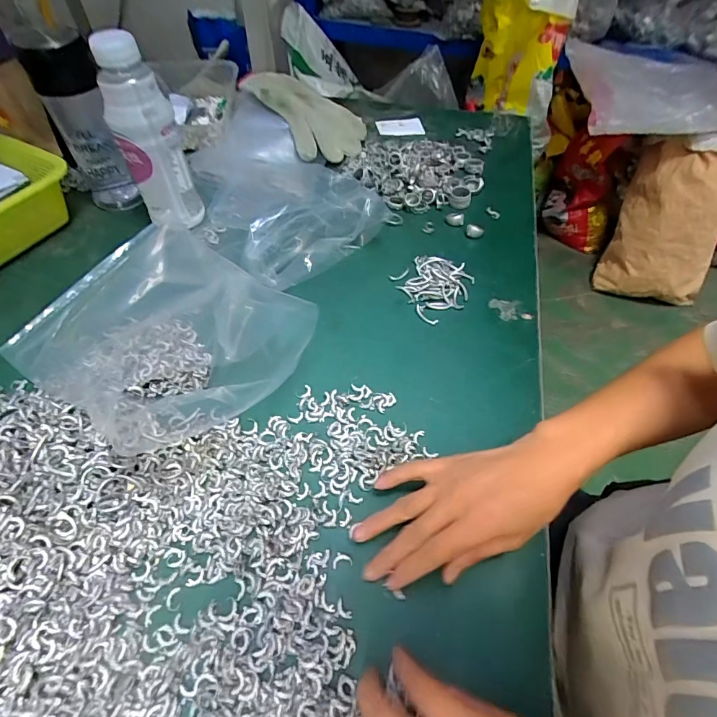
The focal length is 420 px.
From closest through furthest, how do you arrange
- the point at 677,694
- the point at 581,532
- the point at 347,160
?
the point at 677,694 < the point at 581,532 < the point at 347,160

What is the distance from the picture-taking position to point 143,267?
44.7 centimetres

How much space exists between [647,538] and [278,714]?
0.233m

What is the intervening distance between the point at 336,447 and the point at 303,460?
3.0 centimetres

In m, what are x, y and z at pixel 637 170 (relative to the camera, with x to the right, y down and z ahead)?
(0.957, -0.645, 1.432)

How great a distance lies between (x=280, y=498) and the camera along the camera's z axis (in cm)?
32.7

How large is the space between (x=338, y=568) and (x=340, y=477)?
2.65 inches

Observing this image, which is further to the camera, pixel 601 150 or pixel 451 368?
pixel 601 150

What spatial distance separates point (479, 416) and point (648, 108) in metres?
1.329

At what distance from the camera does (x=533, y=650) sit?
27.1 cm

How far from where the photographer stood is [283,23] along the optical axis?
1.448 metres

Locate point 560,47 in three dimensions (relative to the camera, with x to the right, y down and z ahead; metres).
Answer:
(0.659, -1.018, 1.363)

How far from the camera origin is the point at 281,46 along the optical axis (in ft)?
4.204

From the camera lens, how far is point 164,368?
1.221 feet

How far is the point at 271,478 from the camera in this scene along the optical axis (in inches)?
13.14

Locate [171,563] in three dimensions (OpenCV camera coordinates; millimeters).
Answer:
(-135, 147, 300)

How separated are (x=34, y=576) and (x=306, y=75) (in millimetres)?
1556

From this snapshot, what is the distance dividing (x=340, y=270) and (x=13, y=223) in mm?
377

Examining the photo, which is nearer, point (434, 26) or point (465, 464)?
point (465, 464)

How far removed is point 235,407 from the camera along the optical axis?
1.204 feet

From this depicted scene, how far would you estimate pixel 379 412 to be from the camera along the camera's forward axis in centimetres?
37.6

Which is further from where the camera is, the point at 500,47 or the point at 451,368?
the point at 500,47

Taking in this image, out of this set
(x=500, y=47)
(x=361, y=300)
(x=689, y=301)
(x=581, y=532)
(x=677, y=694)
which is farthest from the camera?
(x=689, y=301)
